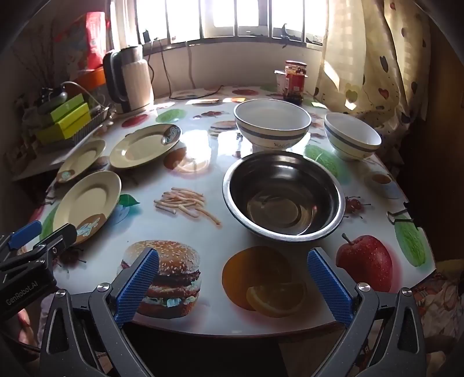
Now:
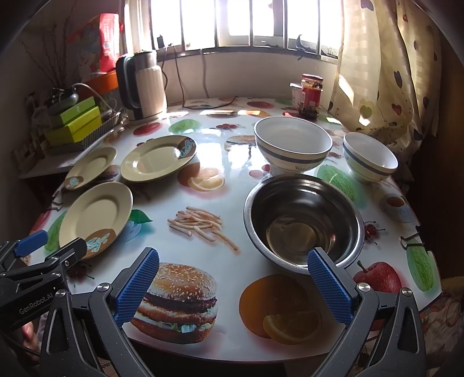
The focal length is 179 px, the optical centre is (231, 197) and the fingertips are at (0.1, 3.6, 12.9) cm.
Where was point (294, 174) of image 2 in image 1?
[273, 151]
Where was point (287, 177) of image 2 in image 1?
[266, 154]
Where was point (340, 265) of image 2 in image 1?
[321, 232]
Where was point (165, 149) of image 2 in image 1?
[152, 137]
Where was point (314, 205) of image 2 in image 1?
[294, 179]
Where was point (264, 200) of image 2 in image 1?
[244, 175]
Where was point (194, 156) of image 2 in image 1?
[178, 141]
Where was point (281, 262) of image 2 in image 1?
[263, 233]
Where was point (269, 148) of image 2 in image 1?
[247, 127]
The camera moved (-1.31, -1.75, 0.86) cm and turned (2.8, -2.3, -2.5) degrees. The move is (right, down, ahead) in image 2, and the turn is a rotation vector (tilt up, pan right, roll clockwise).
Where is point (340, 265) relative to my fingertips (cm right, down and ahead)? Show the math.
Match in image 1: (321, 232)
Lens distortion: too large to triangulate
Estimated depth ≈ 12.2 cm
Right of the camera ≈ 9.1 cm
Down from the camera ≈ 5.7 cm
Offset = (right, down, depth) − fingertips = (9.1, 5.7, 12.2) − (0.1, 3.6, 12.9) = (9.0, 2.1, -0.7) cm
Between the fingers? no
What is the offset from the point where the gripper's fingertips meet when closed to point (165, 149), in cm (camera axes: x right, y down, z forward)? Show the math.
Match in image 1: (152, 137)
Lens distortion: too large to triangulate
Estimated depth ≈ 32.3 cm
Right of the camera ≈ -12.9 cm
Down from the camera ≈ -9.4 cm
Offset = (right, down, depth) − fingertips = (-12.9, -9.4, 32.3) − (0.1, 3.6, 12.9) = (-13.0, -13.0, 19.4) cm
Between the fingers? no
